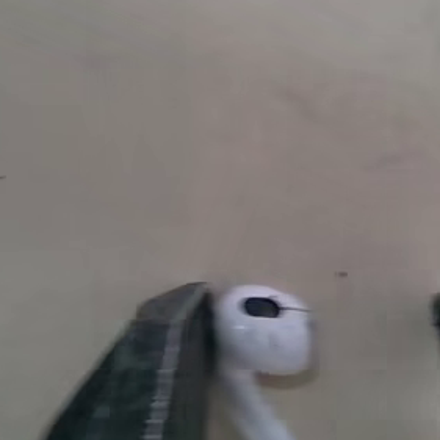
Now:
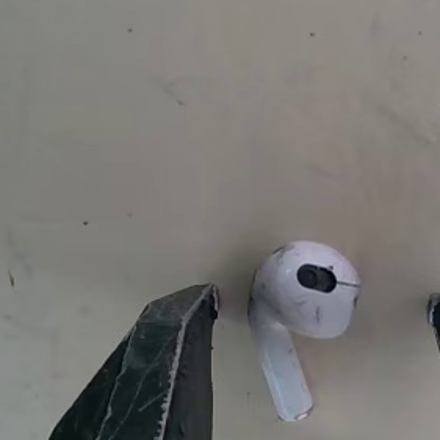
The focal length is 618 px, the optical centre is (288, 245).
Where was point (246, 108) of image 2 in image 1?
[145, 43]
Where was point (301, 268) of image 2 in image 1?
moved
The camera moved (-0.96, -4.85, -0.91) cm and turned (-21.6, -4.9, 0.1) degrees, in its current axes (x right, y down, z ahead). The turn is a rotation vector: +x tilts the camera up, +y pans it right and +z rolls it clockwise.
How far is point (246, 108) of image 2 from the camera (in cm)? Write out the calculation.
Match in image 1: (145, 43)
Lens distortion: small
Without the rotation = (145, 43) rotated by (21.6, 4.9, -0.1) degrees = (173, -260)
Parallax in y = -260 - 108 = -368 px
Pixels from centre = -260 - 245 = -505 px
Depth = (focal length · move down - pixels from centre · move ahead) / parallax = (618 · (-4.85) - (-505) · (-0.91)) / (-368) = (-2997.3 - 459.55) / (-368) = -3456.85 / (-368) = 9.4 cm
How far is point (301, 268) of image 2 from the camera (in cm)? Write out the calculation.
Match in image 1: it moved, so can't triangulate
Depth by eye ≈ 9.6 cm
